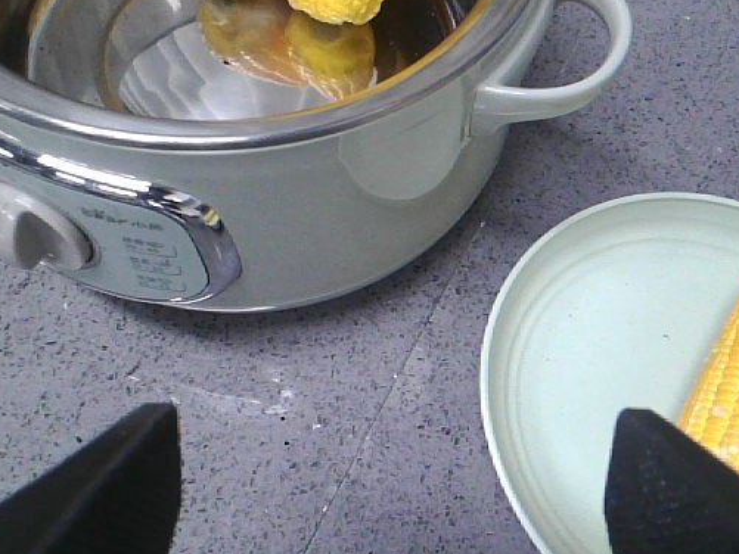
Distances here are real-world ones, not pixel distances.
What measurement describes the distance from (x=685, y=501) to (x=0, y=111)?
0.205m

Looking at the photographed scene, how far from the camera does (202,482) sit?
301 mm

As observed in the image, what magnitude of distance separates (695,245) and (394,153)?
0.592 feet

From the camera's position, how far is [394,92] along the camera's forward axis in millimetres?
225

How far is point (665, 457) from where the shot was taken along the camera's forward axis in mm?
98

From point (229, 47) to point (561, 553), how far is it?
0.868 feet

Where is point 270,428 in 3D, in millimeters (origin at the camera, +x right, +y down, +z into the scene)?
(-41, 64, 311)

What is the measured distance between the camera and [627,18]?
0.254 meters

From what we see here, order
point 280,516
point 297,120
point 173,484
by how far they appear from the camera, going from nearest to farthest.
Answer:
point 173,484, point 297,120, point 280,516

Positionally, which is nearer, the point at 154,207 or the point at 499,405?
the point at 154,207

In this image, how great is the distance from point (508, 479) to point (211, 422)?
0.125 meters

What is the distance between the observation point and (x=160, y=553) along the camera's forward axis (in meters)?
0.110

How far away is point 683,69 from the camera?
412 millimetres

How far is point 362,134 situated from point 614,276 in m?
0.168

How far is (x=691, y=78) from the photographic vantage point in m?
0.409

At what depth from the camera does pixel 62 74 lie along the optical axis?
0.327m

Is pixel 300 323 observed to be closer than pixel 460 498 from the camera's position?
No

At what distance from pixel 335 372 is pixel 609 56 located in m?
0.170

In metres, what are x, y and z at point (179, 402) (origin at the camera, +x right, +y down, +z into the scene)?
(-0.080, 0.054, 0.315)

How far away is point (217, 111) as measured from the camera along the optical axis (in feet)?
1.107

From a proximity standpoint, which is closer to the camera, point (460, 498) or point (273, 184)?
point (273, 184)

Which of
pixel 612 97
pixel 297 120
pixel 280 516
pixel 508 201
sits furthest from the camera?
pixel 612 97

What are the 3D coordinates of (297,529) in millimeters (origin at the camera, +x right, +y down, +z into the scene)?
(-28, 101, 294)
